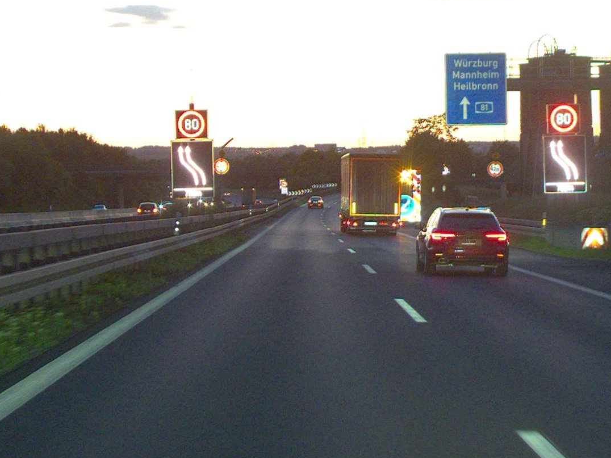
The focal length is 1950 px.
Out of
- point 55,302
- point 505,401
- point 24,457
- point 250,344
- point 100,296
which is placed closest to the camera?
point 24,457

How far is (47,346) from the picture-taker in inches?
776

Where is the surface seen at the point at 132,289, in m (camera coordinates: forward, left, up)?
(30.81, 2.74, -0.96)

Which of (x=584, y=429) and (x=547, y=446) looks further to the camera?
(x=584, y=429)

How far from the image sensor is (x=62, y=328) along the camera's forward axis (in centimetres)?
2150

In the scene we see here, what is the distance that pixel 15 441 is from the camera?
12.3m

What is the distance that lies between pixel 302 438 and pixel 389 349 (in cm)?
757

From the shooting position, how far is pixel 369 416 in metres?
13.8

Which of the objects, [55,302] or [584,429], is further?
[55,302]

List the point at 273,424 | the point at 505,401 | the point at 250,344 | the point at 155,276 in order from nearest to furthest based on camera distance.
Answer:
the point at 273,424 → the point at 505,401 → the point at 250,344 → the point at 155,276

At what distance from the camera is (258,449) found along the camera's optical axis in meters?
11.9

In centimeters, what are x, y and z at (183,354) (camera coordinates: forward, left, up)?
(1916, 120, -123)

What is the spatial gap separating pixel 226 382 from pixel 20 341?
337 centimetres

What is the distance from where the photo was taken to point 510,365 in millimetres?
17898

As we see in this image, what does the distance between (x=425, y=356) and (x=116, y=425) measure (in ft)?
21.3

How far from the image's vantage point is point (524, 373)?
56.6ft

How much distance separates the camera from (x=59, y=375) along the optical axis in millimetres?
16753

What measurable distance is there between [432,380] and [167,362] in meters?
2.97

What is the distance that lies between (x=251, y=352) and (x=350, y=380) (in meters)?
3.05

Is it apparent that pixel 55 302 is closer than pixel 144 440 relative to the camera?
No

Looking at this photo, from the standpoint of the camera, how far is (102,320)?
949 inches

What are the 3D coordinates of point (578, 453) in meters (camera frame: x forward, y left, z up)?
(11.70, -1.64, -1.35)

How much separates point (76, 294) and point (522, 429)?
15.2 meters
